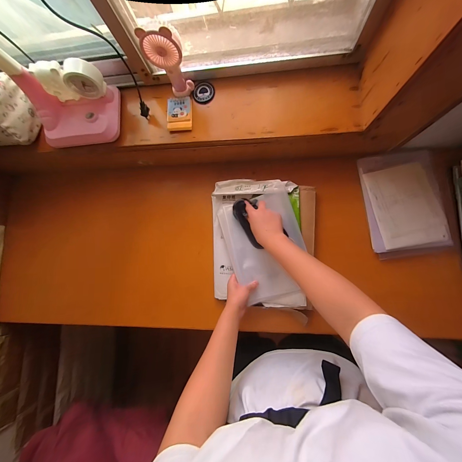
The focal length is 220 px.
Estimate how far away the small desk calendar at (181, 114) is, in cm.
56.3
